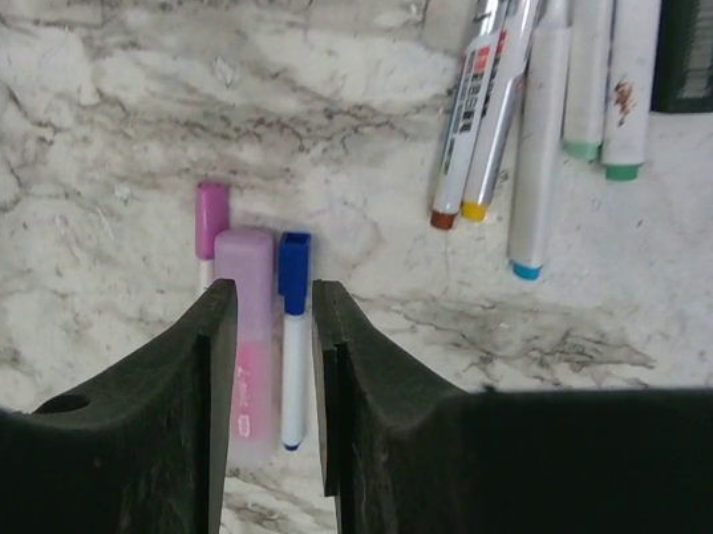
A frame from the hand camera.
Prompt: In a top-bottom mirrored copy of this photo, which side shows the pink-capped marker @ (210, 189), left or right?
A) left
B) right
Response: A) left

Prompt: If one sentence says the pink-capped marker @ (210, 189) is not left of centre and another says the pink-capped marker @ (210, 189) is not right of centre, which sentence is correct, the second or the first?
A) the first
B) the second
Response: B) the second

